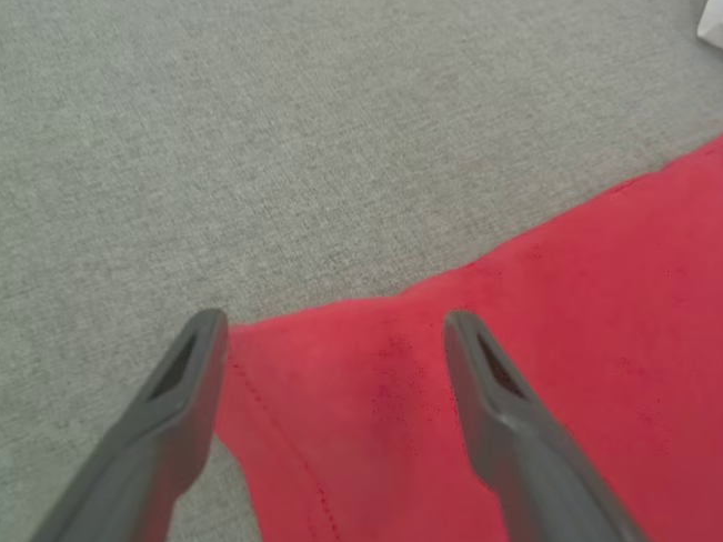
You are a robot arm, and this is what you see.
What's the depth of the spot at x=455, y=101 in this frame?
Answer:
21.1 cm
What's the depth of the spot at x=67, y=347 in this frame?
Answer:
13.4 cm
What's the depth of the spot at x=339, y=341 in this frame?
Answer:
14.8 cm
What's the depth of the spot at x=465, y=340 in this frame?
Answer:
10.0 cm
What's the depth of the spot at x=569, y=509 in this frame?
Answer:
7.0 cm
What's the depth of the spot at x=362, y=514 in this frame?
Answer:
13.1 cm
